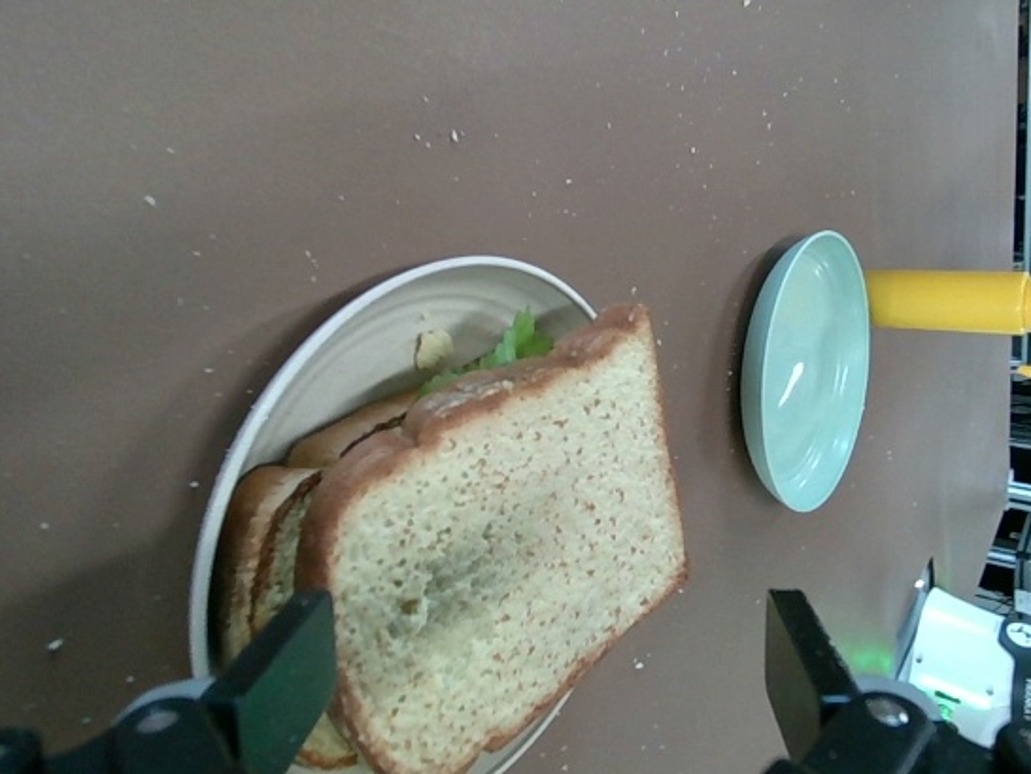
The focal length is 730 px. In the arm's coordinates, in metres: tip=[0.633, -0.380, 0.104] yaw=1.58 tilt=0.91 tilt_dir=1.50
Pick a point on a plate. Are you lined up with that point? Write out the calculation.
Plate: pixel (350, 363)
Going straight down, the gripper lands at: (408, 546)
Offset right in the image ≈ 0.019 m, after correcting for the viewing angle (in raw pixels, the point is left of the landing spot)
Offset up in the image ≈ 0.041 m
Image right, in the arm's axes = (cos(yaw), sin(yaw)) = (cos(1.58), sin(1.58)) = (-0.009, 1.000)
Image up, in the arm's axes = (-sin(yaw), cos(yaw)) = (-1.000, -0.009)
Move = offset right × image right + offset up × image up = 0.019 × (-0.009, 1.000) + 0.041 × (-1.000, -0.009) = (-0.041, 0.019) m
New position = tip + move = (0.633, -0.380) + (-0.041, 0.019) = (0.592, -0.361) m
Distance to move = √((-0.041)² + 0.019²) = 0.045 m
Lined up (within 0.02 m)? 0.045 ≥ 0.02, so no
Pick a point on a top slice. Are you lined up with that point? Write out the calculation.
Top slice: pixel (490, 550)
Going straight down, the gripper lands at: (408, 546)
Offset right in the image ≈ 0.026 m
Offset up in the image ≈ -0.010 m
Image right, in the arm's axes = (cos(yaw), sin(yaw)) = (cos(1.58), sin(1.58)) = (-0.009, 1.000)
Image up, in the arm's axes = (-sin(yaw), cos(yaw)) = (-1.000, -0.009)
Move = offset right × image right + offset up × image up = 0.026 × (-0.009, 1.000) + (-0.010) × (-1.000, -0.009) = (0.010, 0.026) m
New position = tip + move = (0.633, -0.380) + (0.010, 0.026) = (0.643, -0.354) m
Distance to move = √(0.010² + 0.026²) = 0.028 m
Lined up (within 0.02 m)? 0.028 ≥ 0.02, so no
